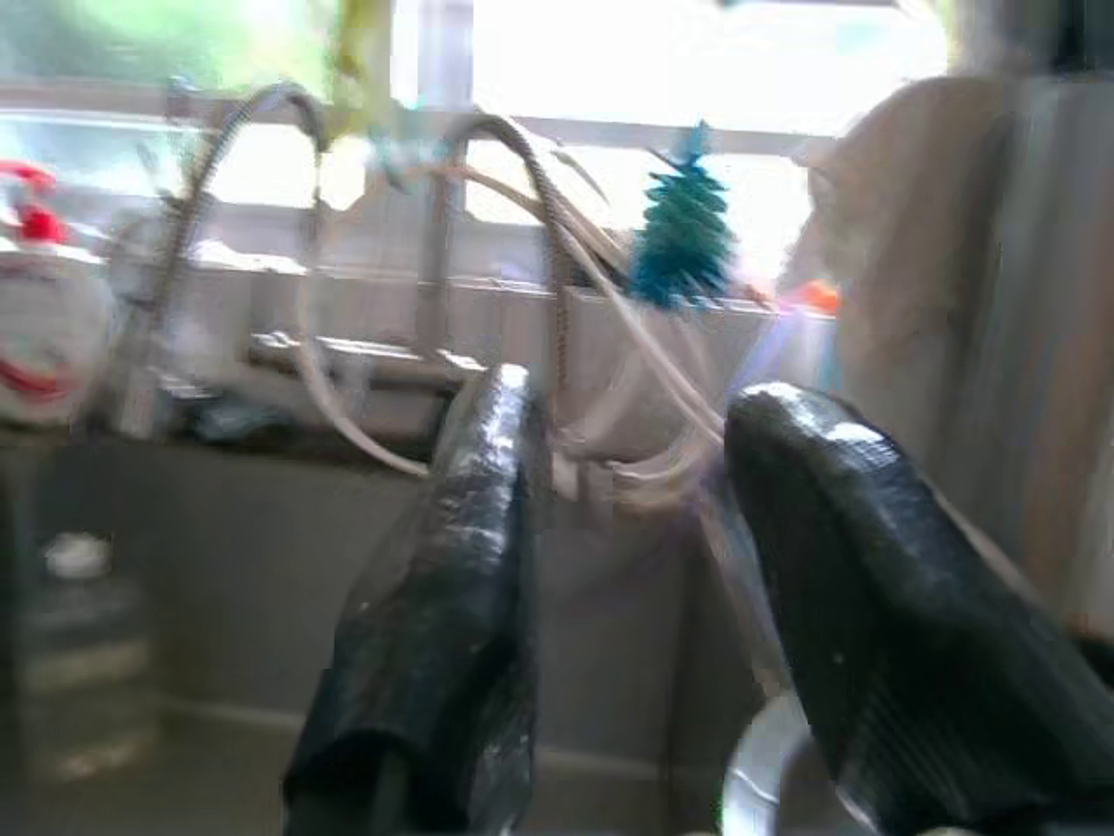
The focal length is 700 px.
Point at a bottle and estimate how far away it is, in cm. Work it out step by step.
Location: (87, 683)
Opposite edges: (77, 535), (92, 774)
Size in pixels = √((92 − 77)² + (774 − 535)²) = 239 px
True size ≈ 17.4 cm
Distance from the camera = focal length × true size ÷ size in pixels = 700 × 17.4 ÷ 239 = 51.0 cm
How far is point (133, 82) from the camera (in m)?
0.547
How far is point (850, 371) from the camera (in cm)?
39.0
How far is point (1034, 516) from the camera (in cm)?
28.7
